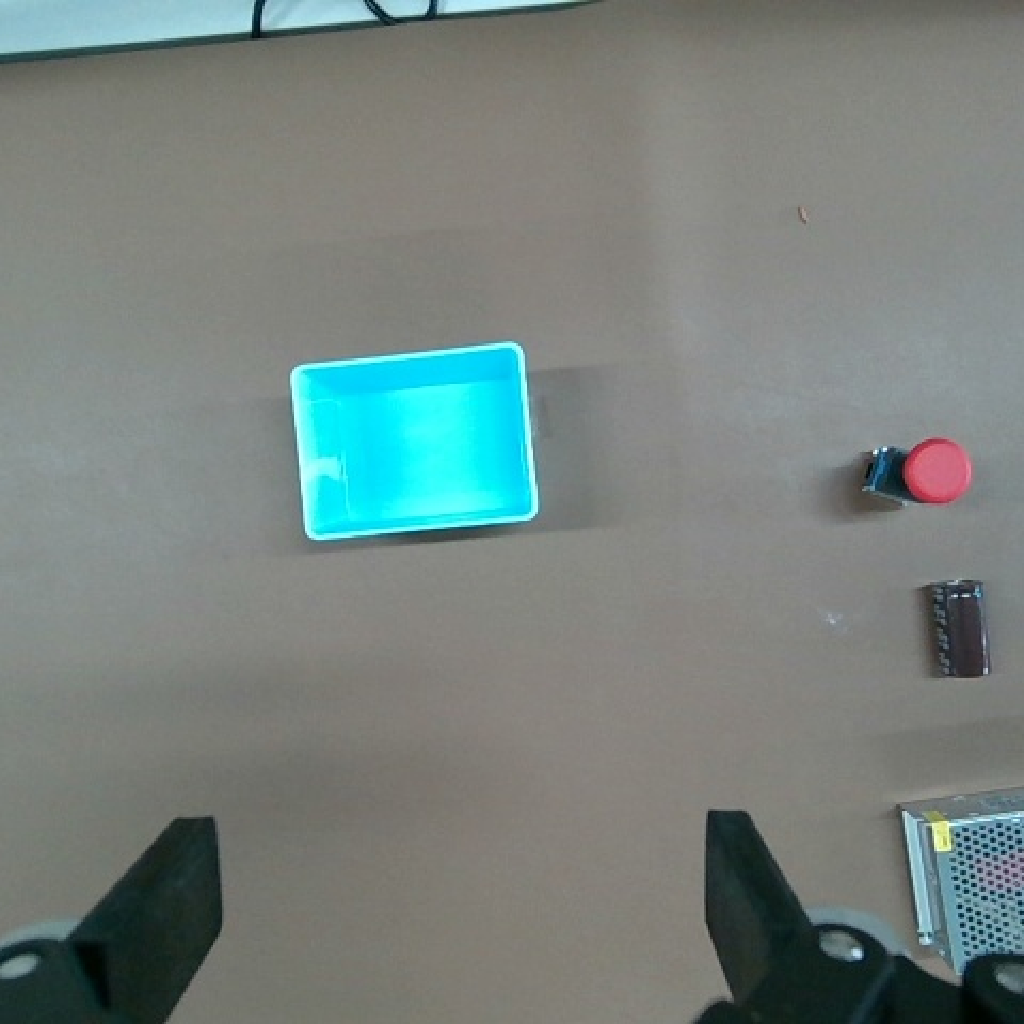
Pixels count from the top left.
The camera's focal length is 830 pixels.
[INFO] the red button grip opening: 3.9 centimetres.
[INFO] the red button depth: 47.8 centimetres.
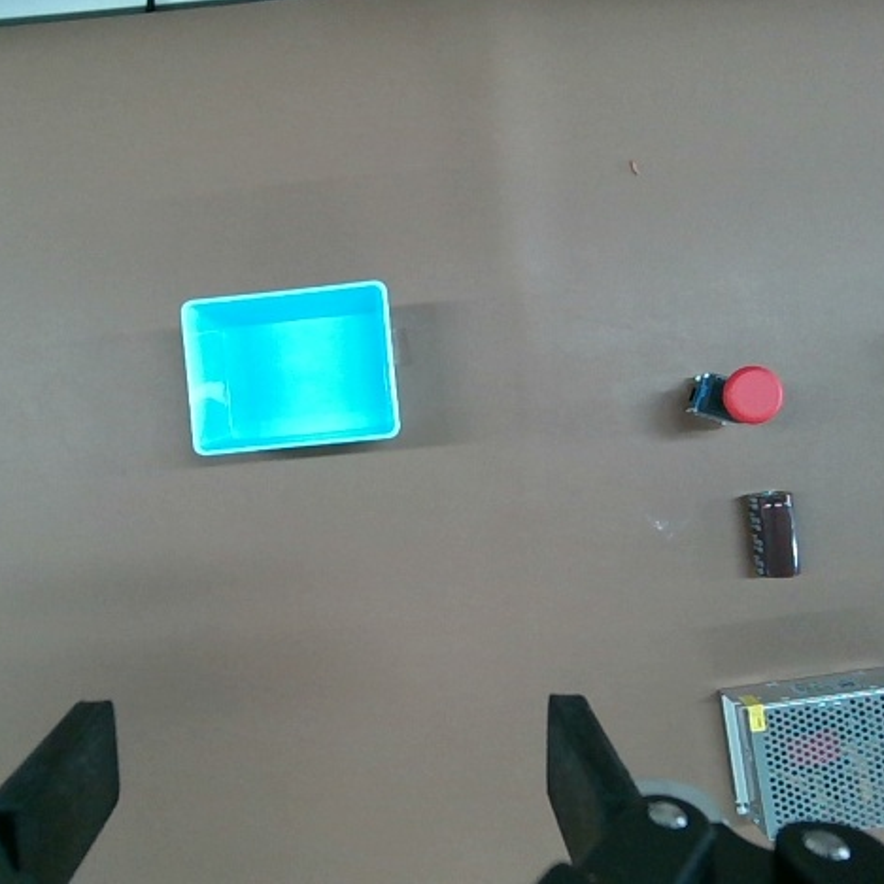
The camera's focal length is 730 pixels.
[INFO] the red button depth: 47.9 centimetres.
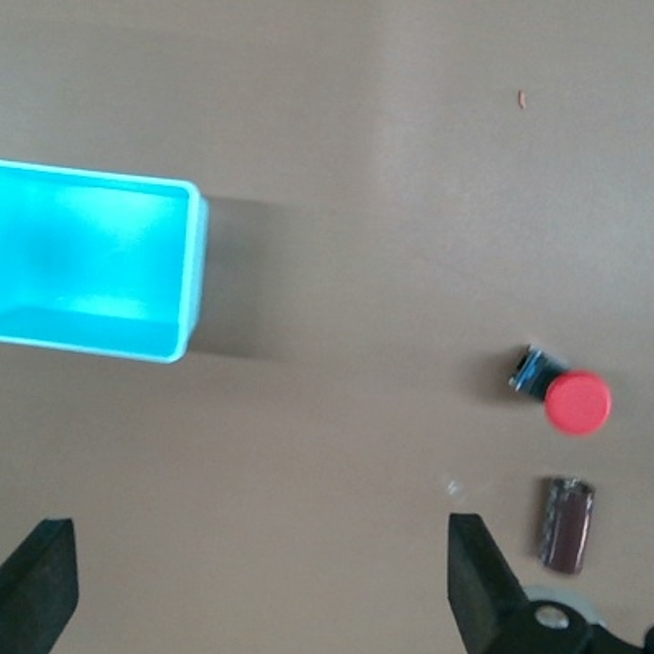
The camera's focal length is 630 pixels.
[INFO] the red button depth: 36.4 centimetres.
